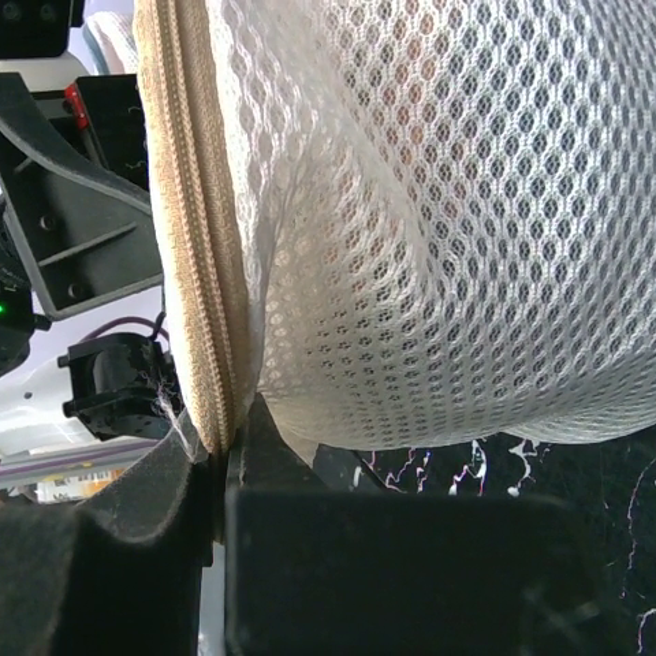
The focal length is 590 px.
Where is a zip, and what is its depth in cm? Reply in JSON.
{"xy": [171, 41], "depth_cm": 9.5}
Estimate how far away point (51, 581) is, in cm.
3.4
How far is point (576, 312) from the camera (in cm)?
12.8
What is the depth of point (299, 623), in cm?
2.9
